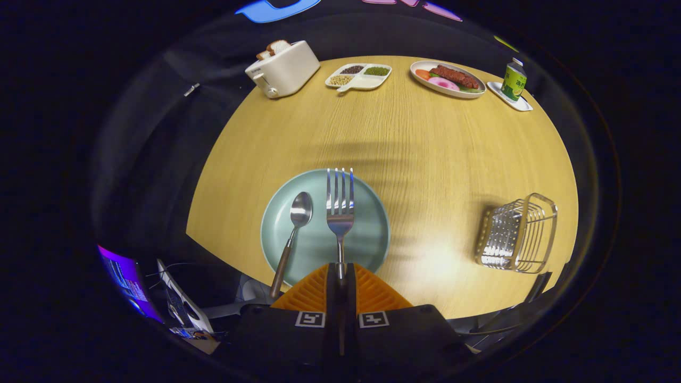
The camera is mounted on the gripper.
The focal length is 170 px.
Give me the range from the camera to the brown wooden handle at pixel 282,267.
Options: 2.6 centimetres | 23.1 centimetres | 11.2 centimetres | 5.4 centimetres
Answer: 23.1 centimetres
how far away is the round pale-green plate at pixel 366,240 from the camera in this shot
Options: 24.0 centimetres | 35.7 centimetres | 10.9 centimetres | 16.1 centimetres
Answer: 24.0 centimetres
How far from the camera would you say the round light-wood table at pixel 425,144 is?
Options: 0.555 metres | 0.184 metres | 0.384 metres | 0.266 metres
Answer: 0.266 metres
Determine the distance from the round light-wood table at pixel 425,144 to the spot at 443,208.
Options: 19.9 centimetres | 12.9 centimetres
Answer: 12.9 centimetres
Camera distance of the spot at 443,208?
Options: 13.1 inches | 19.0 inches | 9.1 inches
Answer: 9.1 inches
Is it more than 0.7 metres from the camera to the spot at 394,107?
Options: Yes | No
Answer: No
